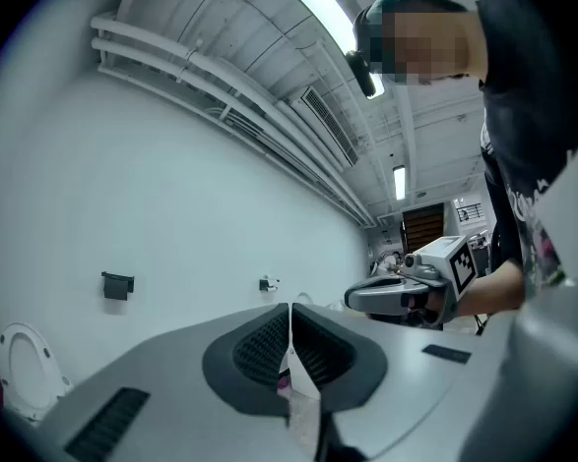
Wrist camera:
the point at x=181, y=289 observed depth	82 cm
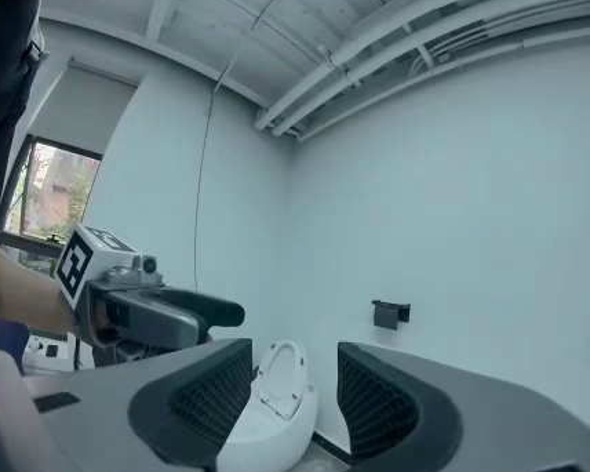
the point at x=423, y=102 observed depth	112 cm
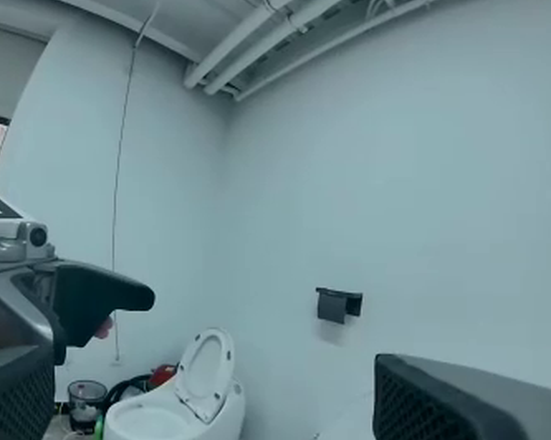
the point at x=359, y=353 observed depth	100 cm
